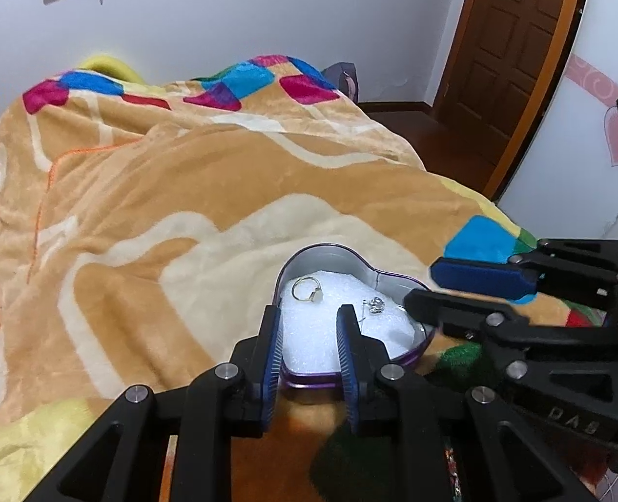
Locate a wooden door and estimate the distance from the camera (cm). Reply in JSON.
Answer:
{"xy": [511, 37], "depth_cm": 109.9}

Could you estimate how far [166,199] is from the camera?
8.91 inches

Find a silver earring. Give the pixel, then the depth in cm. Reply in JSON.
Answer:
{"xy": [375, 304], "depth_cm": 18.2}

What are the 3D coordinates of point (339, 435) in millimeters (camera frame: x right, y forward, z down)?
(17, 142, 101)

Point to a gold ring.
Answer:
(307,290)

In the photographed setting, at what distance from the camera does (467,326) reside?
0.351ft

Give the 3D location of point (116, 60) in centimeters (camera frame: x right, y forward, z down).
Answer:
(-80.3, 86.5, -77.8)

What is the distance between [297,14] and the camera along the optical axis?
1.094 metres

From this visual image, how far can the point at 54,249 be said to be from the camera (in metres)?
0.235

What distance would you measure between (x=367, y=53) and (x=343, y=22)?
0.909 ft

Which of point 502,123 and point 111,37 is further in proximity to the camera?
point 502,123

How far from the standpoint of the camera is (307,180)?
0.886 feet

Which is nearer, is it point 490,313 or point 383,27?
point 490,313

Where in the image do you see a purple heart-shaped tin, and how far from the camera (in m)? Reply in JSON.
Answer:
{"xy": [423, 346], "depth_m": 0.147}

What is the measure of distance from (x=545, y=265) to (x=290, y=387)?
143 millimetres

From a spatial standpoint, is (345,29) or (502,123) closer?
(345,29)

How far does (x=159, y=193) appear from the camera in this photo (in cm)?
22.8

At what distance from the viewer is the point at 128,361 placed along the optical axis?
5.75 inches

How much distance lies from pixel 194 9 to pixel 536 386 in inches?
56.14

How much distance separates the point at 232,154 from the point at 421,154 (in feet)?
5.021

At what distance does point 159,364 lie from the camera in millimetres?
155
